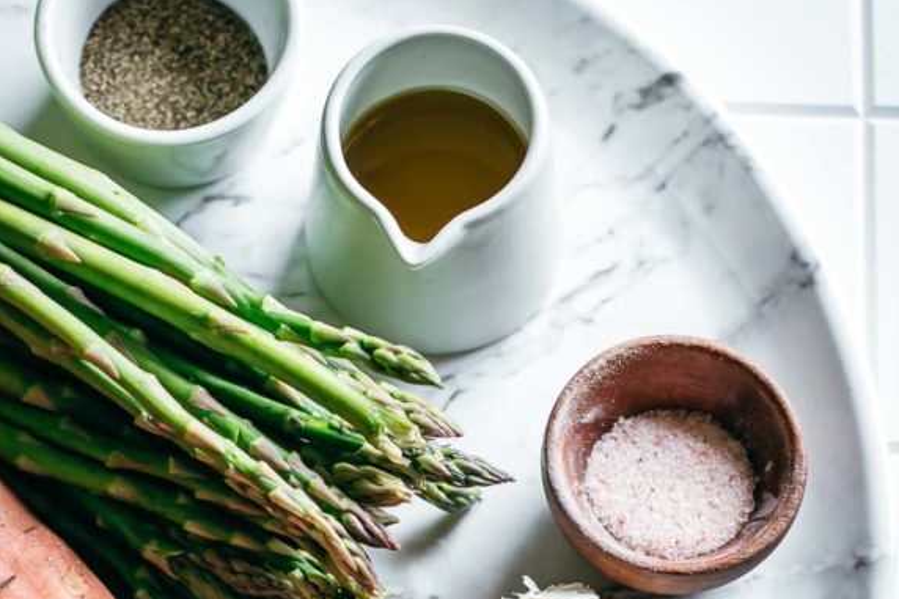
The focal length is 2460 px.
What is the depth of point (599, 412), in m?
0.642
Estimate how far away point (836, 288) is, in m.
0.673
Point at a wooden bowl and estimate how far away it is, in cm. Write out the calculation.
Pixel: (676, 389)
Opposite edges: (554, 407), (800, 497)
Apparent span = √((800 - 554)² + (497 - 407)²) = 262 px
Real span ≈ 6.8 cm
Depth = focal length · real span / apparent span = 2460 · 6.8 / 262 = 63.8 cm
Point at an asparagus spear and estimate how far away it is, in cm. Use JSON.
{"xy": [168, 376], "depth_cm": 60.6}
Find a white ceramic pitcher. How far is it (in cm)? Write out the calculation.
Pixel: (472, 241)
Opposite edges: (434, 351), (440, 27)
Apparent span = √((440 - 434)² + (351 - 27)²) = 324 px
Real span ≈ 8.4 cm
Depth = focal length · real span / apparent span = 2460 · 8.4 / 324 = 63.8 cm
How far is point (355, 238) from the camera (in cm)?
63.5
